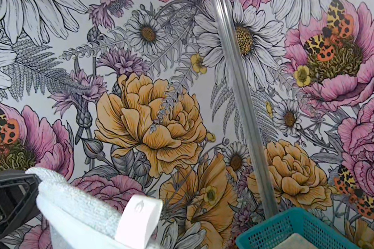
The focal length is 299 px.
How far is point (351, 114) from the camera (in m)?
0.787
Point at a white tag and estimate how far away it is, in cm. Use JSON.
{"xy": [138, 221], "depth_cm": 18.5}
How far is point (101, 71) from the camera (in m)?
0.809
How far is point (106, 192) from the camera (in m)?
0.815
